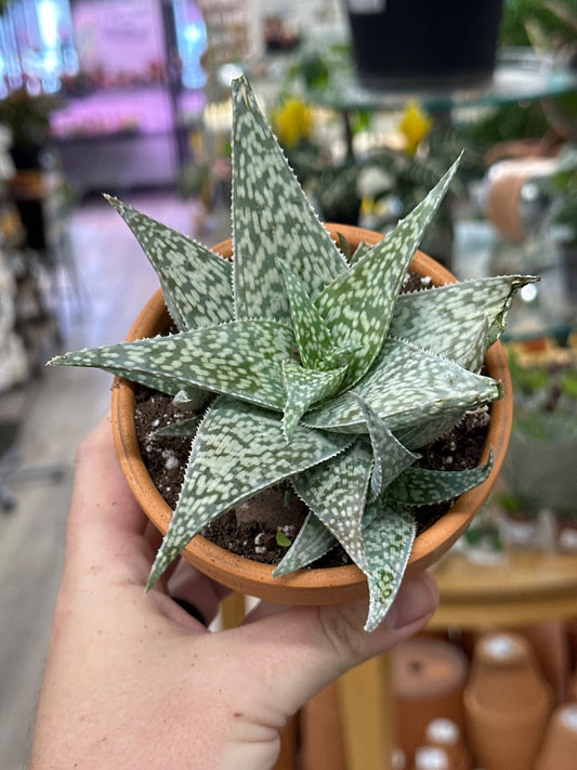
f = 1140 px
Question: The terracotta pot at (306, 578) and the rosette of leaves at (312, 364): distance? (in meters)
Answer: 0.058 m

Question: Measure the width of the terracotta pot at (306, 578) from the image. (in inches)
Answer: 4.1 in

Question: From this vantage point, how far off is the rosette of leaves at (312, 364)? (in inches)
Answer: 12.3 in

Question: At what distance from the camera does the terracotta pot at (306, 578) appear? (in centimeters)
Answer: 30.3 cm

